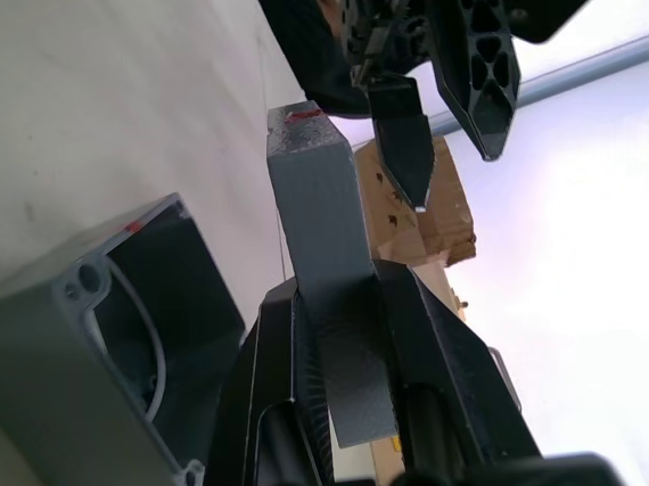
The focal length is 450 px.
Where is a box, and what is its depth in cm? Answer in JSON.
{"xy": [91, 356], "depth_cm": 10.1}
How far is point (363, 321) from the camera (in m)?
0.088
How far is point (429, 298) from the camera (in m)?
0.077
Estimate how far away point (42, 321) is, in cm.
10.0
